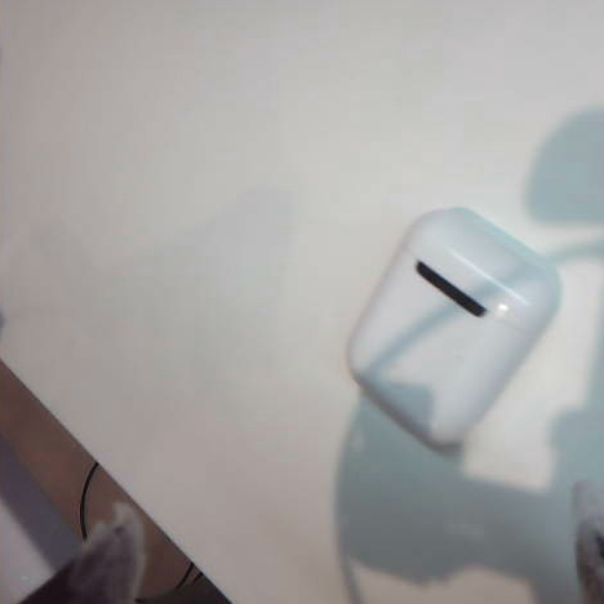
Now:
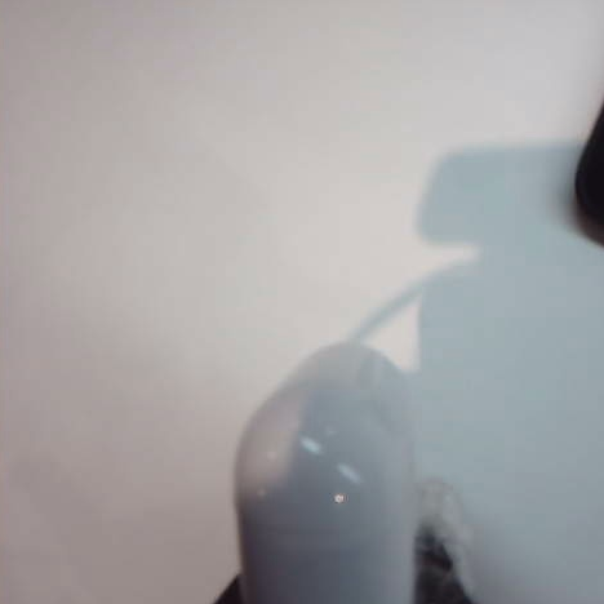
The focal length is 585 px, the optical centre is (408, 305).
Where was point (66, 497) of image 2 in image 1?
[78, 267]
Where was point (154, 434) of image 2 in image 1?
[144, 201]
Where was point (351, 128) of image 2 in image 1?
out of view
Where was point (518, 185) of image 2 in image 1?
out of view
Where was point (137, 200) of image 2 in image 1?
out of view
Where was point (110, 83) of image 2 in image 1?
out of view
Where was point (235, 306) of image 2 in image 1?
[208, 70]
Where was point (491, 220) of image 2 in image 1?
out of view
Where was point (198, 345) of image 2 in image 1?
[178, 113]
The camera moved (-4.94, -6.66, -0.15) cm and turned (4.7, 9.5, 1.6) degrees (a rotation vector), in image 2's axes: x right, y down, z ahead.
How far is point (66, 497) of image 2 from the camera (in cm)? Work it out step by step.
Match in image 1: (78, 267)
Lens distortion: small
Corrected for the turn = (78, 267) rotated by (-4.7, -9.5, -1.6) degrees = (-64, 325)
Shift in y = 325 - 497 = -172 px
Pixels from centre = 325 - 305 = 20 px
Depth = (focal length * move down - pixels from centre * move ahead) / shift = (585 * (-6.66) - 20 * (-0.15)) / (-172) = (-3896.1 - (-3)) / (-172) = -3893.1 / (-172) = 22.6 cm
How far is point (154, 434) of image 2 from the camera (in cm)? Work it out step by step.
Match in image 1: (144, 201)
Lens distortion: small
Corrected for the turn = (144, 201) rotated by (-4.7, -9.5, -1.6) degrees = (18, 252)
Shift in y = 252 - 434 = -182 px
Pixels from centre = 252 - 305 = -53 px
Depth = (focal length * move down - pixels from centre * move ahead) / shift = (585 * (-6.66) - (-53) * (-0.15)) / (-182) = (-3896.1 - 7.95) / (-182) = -3904.05 / (-182) = 21.5 cm
